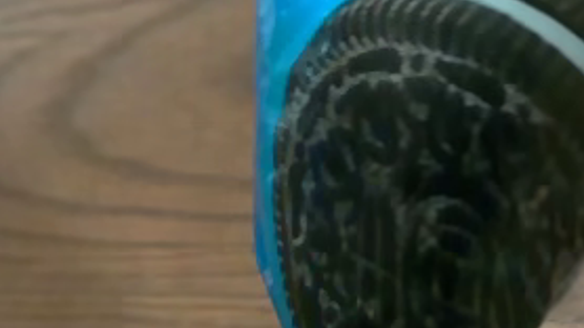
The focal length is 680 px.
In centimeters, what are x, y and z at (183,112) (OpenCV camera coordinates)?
(-4.2, -2.1, 27.7)

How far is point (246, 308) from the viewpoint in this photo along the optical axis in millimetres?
261

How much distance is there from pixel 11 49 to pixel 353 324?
31.3 cm

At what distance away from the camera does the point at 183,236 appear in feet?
0.91

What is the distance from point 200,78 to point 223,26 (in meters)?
0.02

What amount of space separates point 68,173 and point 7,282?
64 millimetres

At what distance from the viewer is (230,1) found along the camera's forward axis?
263 mm

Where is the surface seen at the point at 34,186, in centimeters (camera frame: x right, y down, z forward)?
(-11.4, 0.9, 32.9)

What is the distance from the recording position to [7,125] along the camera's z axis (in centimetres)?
34.0

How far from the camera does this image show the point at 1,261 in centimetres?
34.2

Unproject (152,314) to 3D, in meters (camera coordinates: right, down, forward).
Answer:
(-0.054, 0.059, 0.288)

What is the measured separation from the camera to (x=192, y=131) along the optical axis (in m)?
0.27

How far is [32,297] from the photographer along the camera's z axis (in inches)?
13.00

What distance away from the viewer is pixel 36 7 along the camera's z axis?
327mm

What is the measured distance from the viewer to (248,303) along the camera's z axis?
26.0 cm
